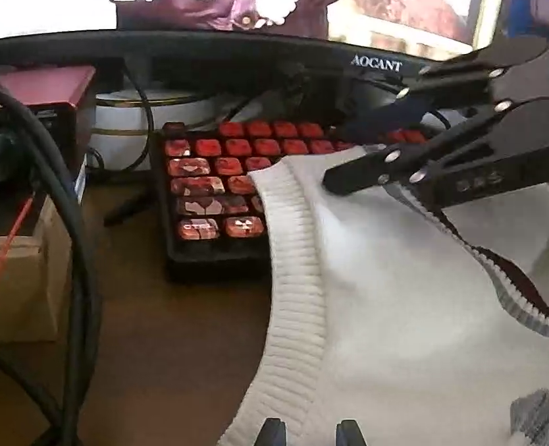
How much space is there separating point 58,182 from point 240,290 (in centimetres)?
10.8

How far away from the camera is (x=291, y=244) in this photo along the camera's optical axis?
0.235m

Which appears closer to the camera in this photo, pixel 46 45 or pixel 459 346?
pixel 459 346

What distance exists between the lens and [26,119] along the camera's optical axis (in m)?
0.181

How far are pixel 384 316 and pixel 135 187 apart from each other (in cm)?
20.0

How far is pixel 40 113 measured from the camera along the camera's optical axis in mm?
201

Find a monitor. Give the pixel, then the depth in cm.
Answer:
(381, 63), 35.4 cm

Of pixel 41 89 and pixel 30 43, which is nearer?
pixel 41 89

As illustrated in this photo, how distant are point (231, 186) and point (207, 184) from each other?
0.014 m

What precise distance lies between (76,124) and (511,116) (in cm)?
20.3

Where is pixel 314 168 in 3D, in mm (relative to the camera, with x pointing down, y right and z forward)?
(-32, 23, 286)

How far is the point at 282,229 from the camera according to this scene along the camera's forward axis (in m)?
0.242

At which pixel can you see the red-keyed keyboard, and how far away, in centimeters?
(216,188), 26.9 centimeters

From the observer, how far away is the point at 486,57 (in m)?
0.266

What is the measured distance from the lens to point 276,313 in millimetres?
200

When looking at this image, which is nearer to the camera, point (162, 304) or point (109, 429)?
point (109, 429)

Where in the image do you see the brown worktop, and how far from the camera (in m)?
(157, 360), 0.198 m

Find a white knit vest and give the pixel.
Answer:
[401, 320]

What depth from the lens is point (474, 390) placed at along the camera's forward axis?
0.182 meters

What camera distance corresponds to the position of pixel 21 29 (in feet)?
0.908

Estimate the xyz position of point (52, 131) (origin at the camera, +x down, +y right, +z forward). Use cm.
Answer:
(-4.5, -9.9, 20.3)
